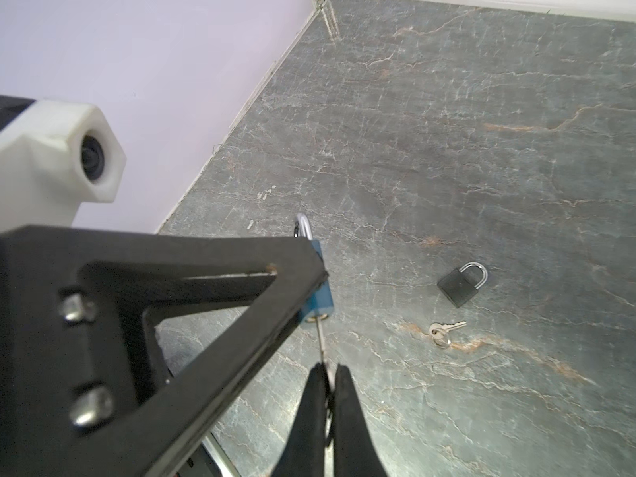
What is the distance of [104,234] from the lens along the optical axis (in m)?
0.075

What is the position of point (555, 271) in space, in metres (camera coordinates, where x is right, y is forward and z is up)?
(0.250, 0.273, -0.032)

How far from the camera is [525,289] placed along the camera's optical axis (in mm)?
278

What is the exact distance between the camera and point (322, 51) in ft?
1.661

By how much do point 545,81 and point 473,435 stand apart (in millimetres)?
408

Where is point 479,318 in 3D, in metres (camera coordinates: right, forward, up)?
(0.175, 0.285, -0.080)

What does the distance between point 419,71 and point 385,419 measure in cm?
45.3

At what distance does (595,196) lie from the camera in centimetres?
27.9

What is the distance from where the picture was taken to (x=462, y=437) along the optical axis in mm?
262

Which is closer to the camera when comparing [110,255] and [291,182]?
[110,255]

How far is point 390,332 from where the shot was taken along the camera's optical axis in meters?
0.313

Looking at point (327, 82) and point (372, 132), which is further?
point (327, 82)

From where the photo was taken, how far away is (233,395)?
9.4 centimetres

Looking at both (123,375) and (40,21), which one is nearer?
(123,375)

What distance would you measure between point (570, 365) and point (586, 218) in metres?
0.144

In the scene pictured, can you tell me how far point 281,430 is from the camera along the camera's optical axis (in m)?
0.325

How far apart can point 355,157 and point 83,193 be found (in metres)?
0.345
